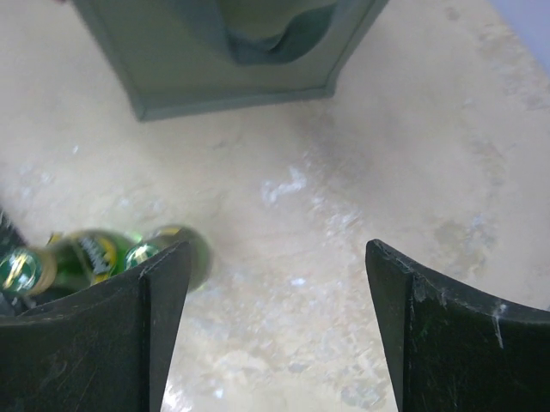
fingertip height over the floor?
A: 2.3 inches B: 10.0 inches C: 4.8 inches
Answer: B
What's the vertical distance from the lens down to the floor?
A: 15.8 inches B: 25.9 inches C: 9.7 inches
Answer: A
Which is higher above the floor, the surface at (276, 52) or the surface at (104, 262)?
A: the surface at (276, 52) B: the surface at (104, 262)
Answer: A
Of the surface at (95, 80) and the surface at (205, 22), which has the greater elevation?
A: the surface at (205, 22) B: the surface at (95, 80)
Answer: A
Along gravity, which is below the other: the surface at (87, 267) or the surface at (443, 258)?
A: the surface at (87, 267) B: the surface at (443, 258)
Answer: B
